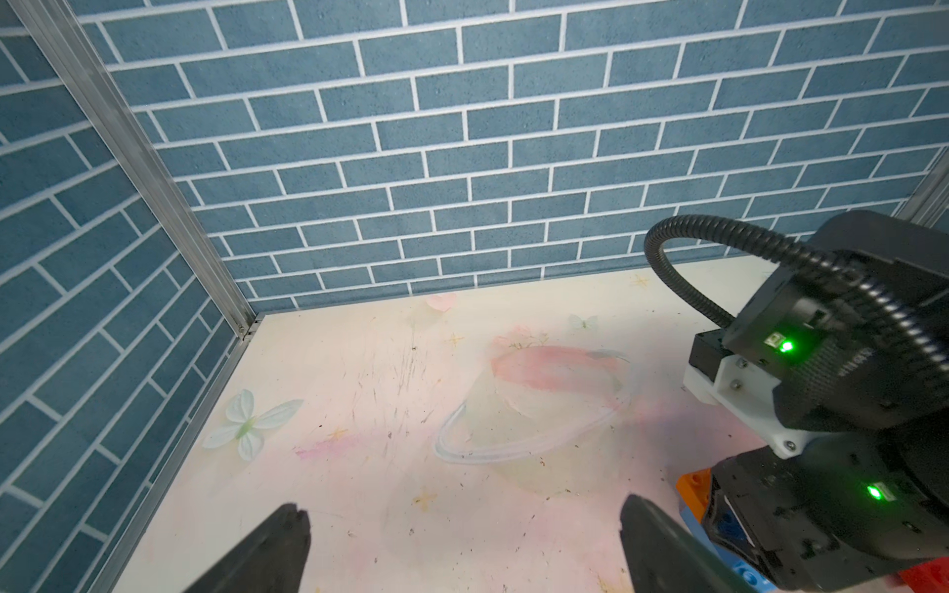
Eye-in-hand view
Prompt: For alignment with the blue brick @ (691,519), how should the TCP move across and up or down in its own frame (mm)?
Response: right 193, down 181

Prompt: camera to the blue brick @ (691,519) distance pls
[mm] Digits only.
Response: 281

